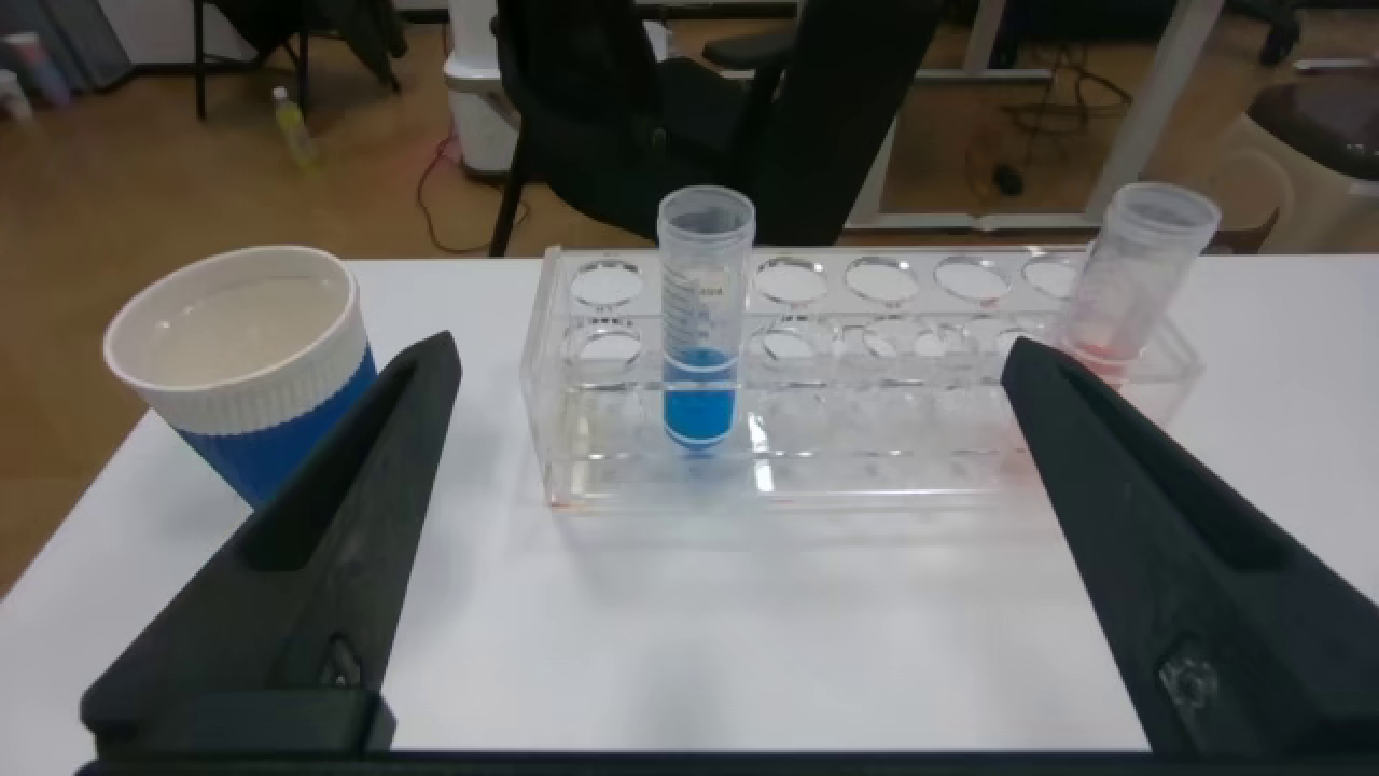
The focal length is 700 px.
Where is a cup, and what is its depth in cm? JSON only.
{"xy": [238, 341], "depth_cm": 25.4}
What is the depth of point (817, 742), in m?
0.22
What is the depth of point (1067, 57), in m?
2.55
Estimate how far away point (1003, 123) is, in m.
2.15
